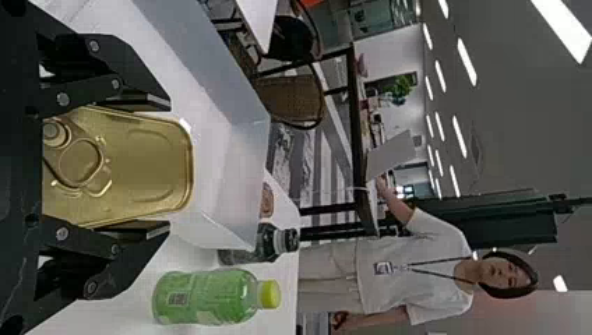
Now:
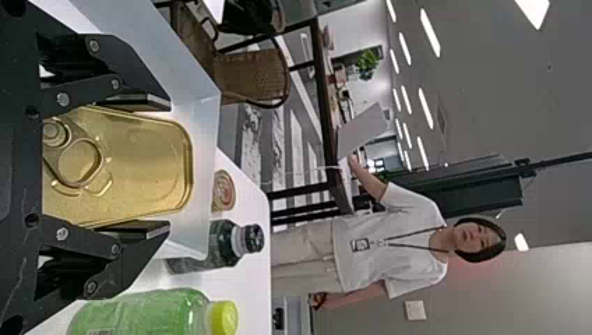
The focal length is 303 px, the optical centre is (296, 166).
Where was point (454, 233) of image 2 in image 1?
[481, 266]
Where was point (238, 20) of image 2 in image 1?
[279, 47]
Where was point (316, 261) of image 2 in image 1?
[338, 280]
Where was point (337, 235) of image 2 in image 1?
[360, 255]
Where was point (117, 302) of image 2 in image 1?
[190, 274]
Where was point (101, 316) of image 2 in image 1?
[178, 283]
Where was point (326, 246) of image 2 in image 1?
[349, 266]
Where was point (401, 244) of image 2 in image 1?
[425, 271]
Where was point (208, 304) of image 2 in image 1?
[258, 283]
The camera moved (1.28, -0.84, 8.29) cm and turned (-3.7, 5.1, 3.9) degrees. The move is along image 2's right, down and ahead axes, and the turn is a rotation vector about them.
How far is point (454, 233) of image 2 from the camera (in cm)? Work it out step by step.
Same point in image 1: (481, 266)
Lens distortion: small
Corrected for the turn = (481, 266) rotated by (3.7, -5.1, -3.9) degrees = (448, 229)
Shift in x = 448 − 454 = -6 px, too small to triangulate
Estimated depth ≈ 146.7 cm
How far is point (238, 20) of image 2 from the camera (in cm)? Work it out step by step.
Same point in image 1: (279, 47)
Lens distortion: small
Corrected for the turn = (279, 47) rotated by (3.7, -5.1, -3.9) degrees = (242, 25)
Shift in y = 25 − 20 = 5 px, too small to triangulate
Estimated depth ≈ 152.7 cm
